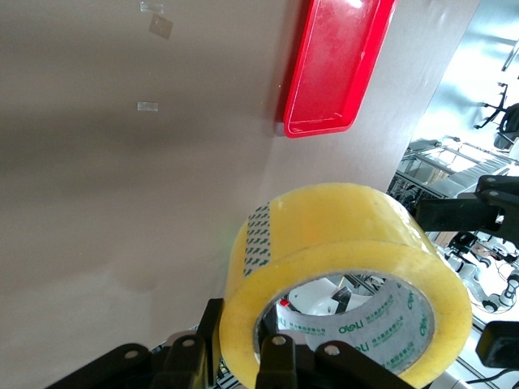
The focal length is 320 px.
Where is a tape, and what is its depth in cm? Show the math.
Location: (323, 230)
Edges: (226, 285), (463, 285)
Span in the image = 463 - 226 = 237 px
Physical span ~ 9.7 cm
Distance from the camera = focal length * physical span / span in the image = 320 * 9.7 / 237 = 13.1 cm
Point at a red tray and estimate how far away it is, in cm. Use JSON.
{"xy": [345, 30], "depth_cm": 67.0}
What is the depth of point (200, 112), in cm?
54.2
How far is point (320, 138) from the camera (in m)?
0.826
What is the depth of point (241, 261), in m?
0.135
